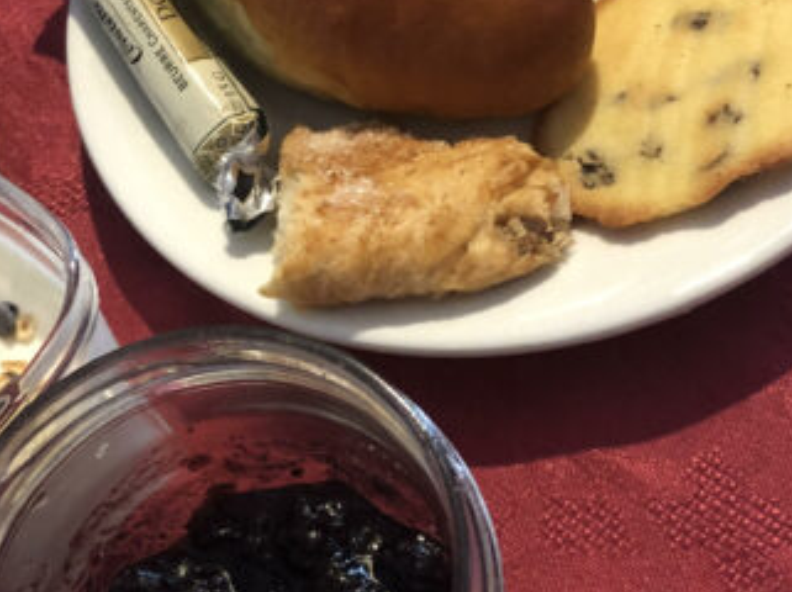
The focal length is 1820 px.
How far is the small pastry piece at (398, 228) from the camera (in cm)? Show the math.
Endpoints: (276, 213), (572, 213)
Physical size ~ 5.9 cm
Size in pixels = 572 - 276 = 296 px
Distance = focal length * physical size / size in pixels = 1820 * 5.9 / 296 = 36.3 cm
